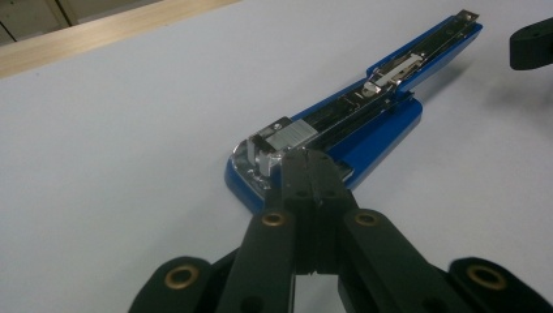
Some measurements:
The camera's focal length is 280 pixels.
pixel x=273, y=141 distance from lens: 4.7 inches
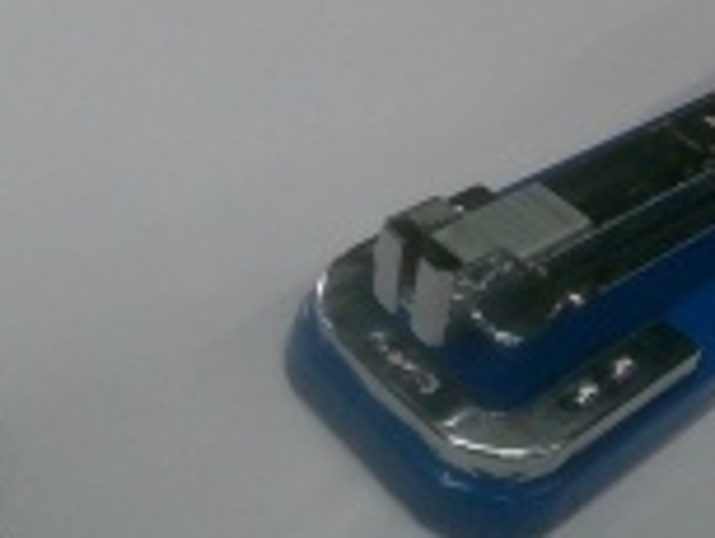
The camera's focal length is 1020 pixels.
pixel x=595, y=133 distance from lens: 9.2 inches
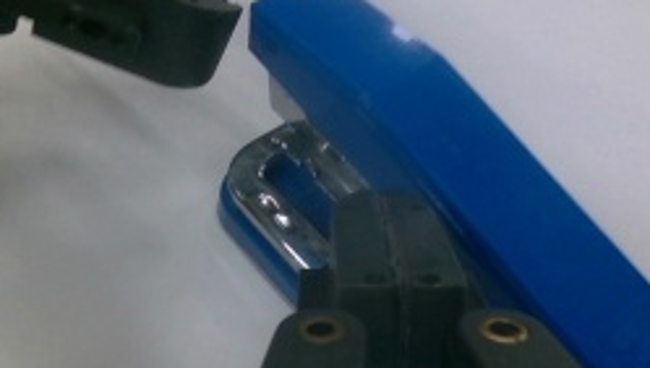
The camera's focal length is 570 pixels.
pixel x=152, y=139 distance from lens: 7.3 inches
